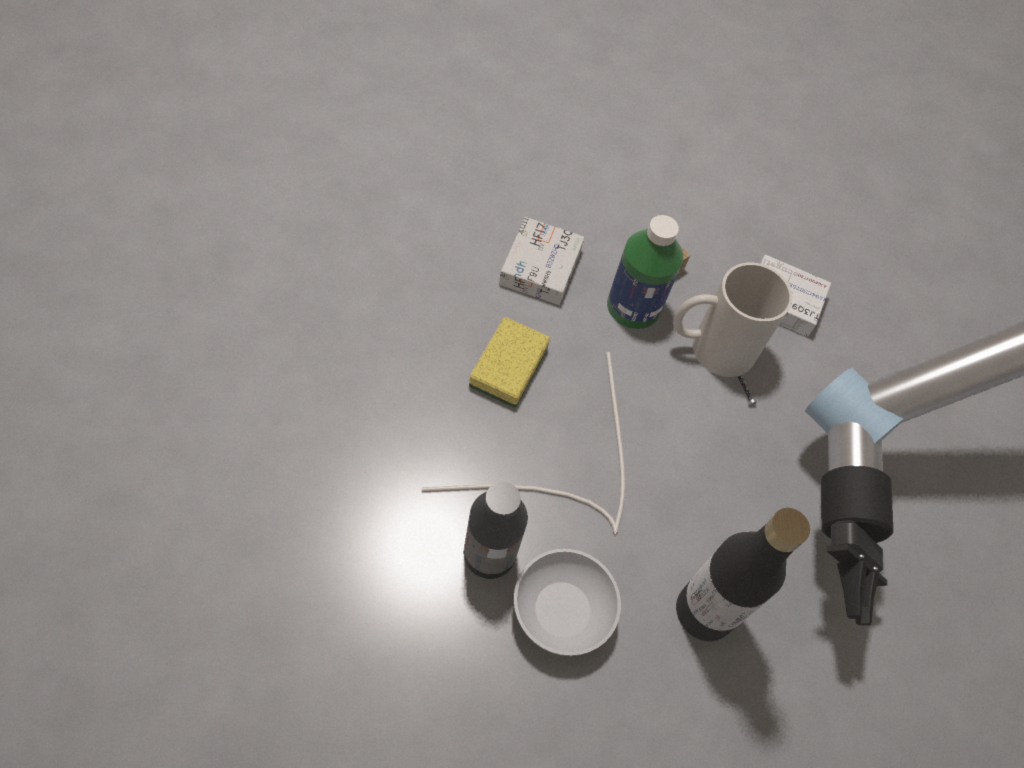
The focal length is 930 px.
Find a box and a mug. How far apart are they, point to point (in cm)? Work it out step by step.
Box: at (541, 260), depth ≈ 107.1 cm
Mug: at (732, 330), depth ≈ 97.8 cm
Difference in the image plane ≈ 21.6 cm
Depth difference = 107.1 - 97.8 = 9.3 cm
Total distance = sqrt(difference in the image plane^2 + depth difference^2) = sqrt(21.6^2 + 9.3^2) = 23.5 cm
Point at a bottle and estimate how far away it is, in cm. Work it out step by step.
Position in the image: (495, 531)
Opposite edges: (468, 523), (522, 536)
Size in the image = sqrt((522 - 468)^2 + (536 - 523)^2) = 56 px
Physical size ≈ 5.0 cm
Distance = focal length * physical size / size in the image = 930 * 5.0 / 56 = 83.0 cm
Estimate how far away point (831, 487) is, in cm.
88.3
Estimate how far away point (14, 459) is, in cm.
91.6
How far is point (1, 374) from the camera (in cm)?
95.9
